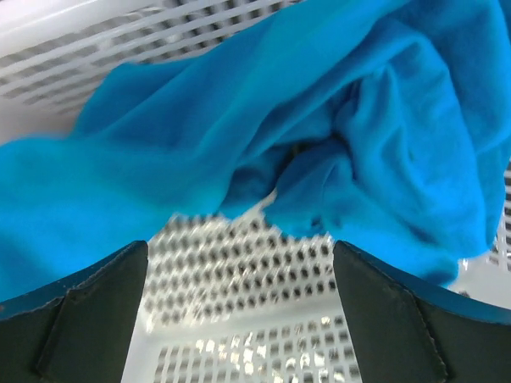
whats the distance gripper tips -> the basket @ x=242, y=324
I need it in mm. Roughly is fine.
Approximately 147 mm
How far in the gripper's pointing direction does the blue cloth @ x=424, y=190 lie beyond the fingertips? I need it in mm. Roughly is fine.
Approximately 35 mm
Relative to my gripper, is the blue cloth on the left or the right?
Right
